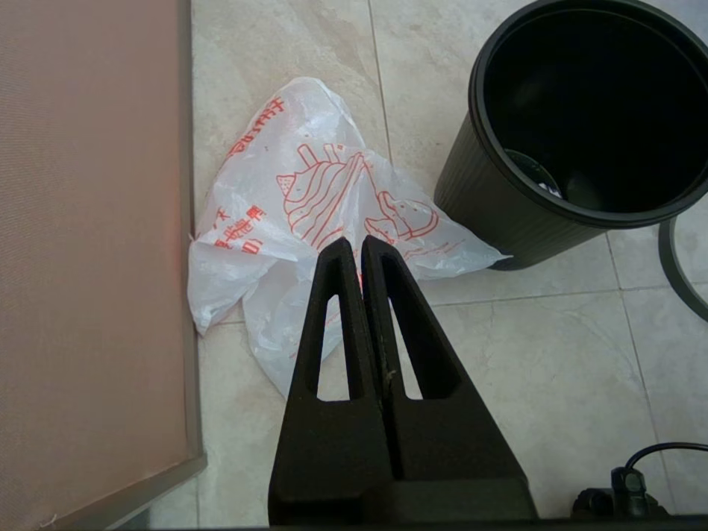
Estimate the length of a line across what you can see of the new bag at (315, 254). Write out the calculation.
Real size ≈ 29.0 cm
Opposite edges: (246, 328), (398, 167)
Size in the image = sqrt((398 - 246)^2 + (328 - 167)^2) = 221 px
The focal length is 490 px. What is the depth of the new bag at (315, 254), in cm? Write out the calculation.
Depth = focal length * real size / size in the image = 490 * 29.0 / 221 = 64.3 cm
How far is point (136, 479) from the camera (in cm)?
44.9
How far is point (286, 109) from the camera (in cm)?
71.2
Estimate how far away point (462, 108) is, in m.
0.802
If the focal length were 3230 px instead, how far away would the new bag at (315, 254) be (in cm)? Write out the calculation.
Depth = focal length * real size / size in the image = 3230 * 29.0 / 221 = 423.8 cm
